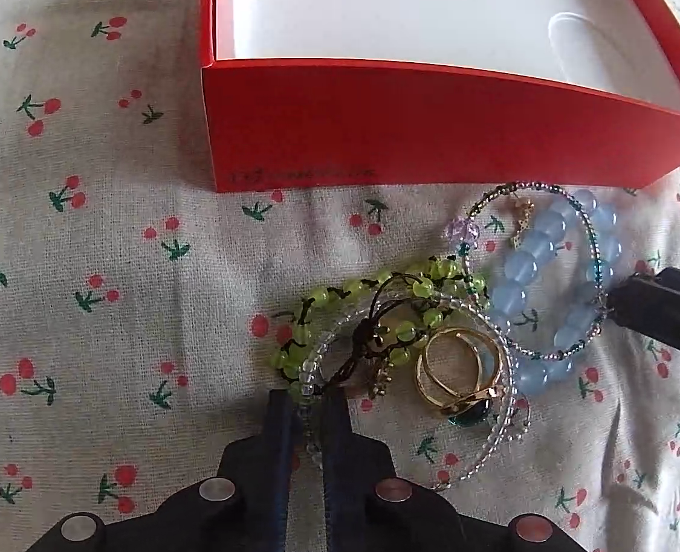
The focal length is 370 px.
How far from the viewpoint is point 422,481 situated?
0.402 ft

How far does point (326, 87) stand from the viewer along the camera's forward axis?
0.282ft

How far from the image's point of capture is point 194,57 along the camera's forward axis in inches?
5.20

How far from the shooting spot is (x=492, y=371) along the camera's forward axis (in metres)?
0.13

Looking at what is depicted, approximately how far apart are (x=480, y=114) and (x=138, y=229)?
9.6cm

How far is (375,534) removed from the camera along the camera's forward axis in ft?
0.23

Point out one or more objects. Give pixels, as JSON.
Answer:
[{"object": "clear beaded bracelet", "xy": [488, 442]}]

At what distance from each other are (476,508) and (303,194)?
112mm

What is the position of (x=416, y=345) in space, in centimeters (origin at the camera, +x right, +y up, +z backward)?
(2.3, -2.1, -13.1)

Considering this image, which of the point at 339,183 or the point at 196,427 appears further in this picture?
the point at 339,183

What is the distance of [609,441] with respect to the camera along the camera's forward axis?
0.13 meters

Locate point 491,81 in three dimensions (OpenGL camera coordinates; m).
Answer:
(0.034, 0.043, -0.088)

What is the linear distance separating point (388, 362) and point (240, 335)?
0.04m

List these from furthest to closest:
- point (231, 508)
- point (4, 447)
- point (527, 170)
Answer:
point (527, 170), point (4, 447), point (231, 508)

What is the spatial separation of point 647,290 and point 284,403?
0.13 meters

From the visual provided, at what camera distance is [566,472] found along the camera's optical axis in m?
0.13

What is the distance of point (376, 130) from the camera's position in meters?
0.10

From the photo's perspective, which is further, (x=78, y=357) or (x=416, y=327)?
(x=416, y=327)
